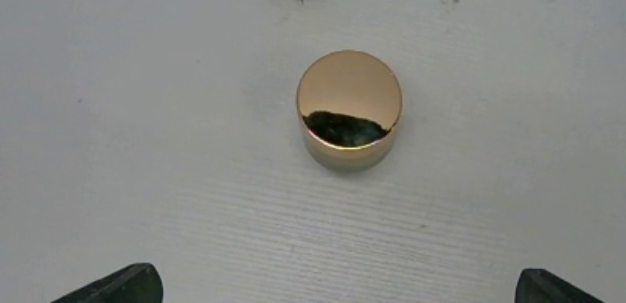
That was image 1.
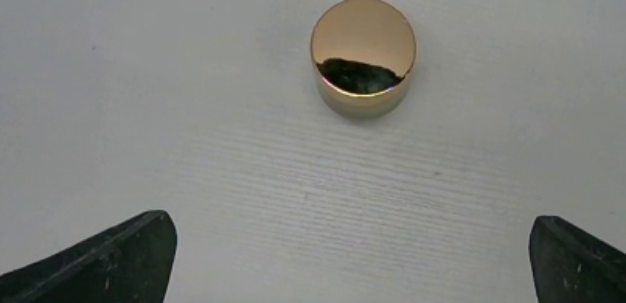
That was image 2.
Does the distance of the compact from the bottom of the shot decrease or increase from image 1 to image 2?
increase

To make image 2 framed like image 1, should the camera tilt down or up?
up

